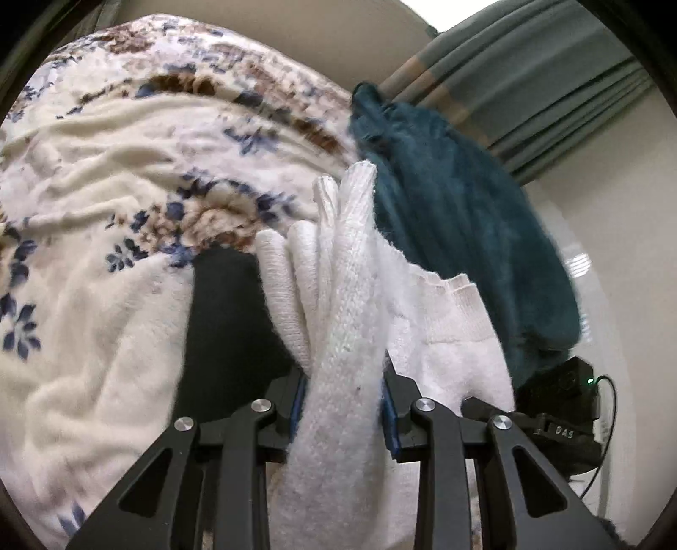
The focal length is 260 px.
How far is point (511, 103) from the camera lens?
0.830m

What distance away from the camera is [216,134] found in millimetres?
278

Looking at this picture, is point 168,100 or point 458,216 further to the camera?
point 458,216

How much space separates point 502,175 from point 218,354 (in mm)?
748

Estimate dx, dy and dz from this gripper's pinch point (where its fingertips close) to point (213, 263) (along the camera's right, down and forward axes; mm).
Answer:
(-116, -55, 85)

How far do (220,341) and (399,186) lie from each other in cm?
40.0

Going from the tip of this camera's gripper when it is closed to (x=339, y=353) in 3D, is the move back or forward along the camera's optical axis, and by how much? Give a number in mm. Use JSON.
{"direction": "back", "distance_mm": 40}

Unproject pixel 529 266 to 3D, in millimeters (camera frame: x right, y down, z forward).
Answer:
(390, -40, 431)

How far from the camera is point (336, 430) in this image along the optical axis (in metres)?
0.078

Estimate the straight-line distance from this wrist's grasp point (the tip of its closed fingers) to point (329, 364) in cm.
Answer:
4.3

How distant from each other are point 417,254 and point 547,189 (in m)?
1.330

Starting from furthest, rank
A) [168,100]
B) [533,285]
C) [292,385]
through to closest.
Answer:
[533,285] → [168,100] → [292,385]

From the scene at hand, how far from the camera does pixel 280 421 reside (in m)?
0.074

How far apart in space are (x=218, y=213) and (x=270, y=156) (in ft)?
0.465

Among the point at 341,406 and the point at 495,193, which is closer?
the point at 341,406

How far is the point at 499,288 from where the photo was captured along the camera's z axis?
0.379 metres

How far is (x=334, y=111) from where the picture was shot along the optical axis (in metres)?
0.554

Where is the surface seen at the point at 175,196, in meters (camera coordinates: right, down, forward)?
(-0.171, -0.093, 0.217)

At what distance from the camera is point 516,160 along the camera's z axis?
3.518 feet

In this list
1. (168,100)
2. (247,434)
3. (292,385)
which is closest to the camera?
(247,434)

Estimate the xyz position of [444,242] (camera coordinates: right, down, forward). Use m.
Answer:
(0.168, -0.070, 0.394)

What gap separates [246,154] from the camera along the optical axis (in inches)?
11.91

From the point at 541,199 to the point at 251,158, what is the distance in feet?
4.856

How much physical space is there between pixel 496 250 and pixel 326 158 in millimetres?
354

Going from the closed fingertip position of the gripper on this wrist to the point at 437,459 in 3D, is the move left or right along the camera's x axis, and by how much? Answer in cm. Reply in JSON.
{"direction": "right", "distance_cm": 2.5}

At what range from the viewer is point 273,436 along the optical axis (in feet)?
0.231

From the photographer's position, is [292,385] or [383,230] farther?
[383,230]
